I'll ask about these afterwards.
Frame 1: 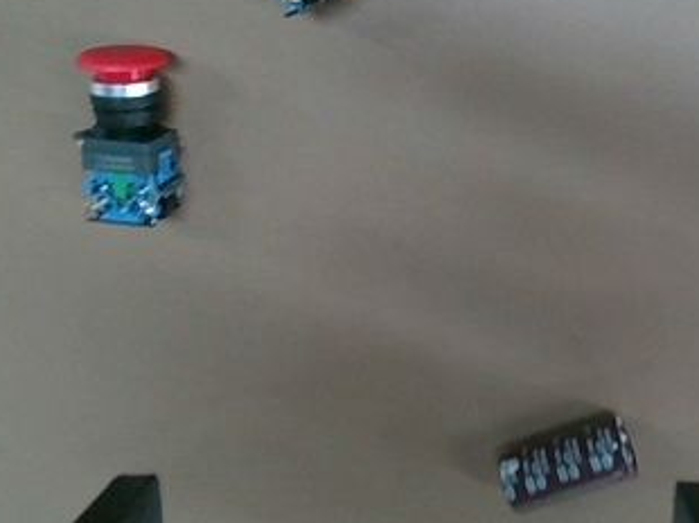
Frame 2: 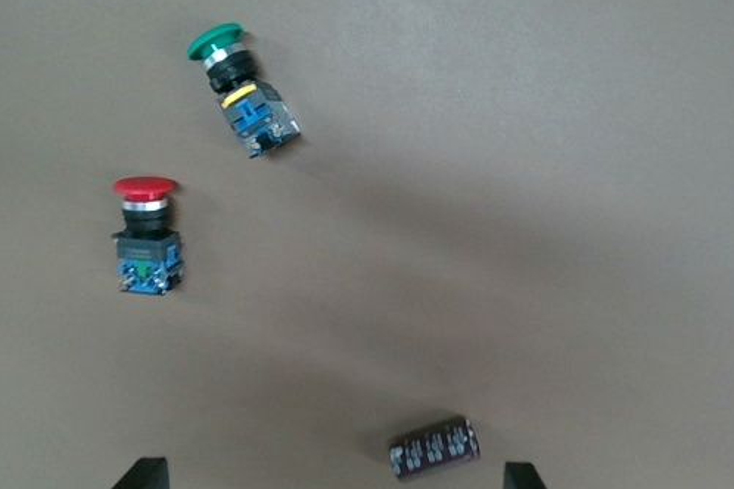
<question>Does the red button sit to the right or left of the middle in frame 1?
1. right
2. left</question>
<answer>2. left</answer>
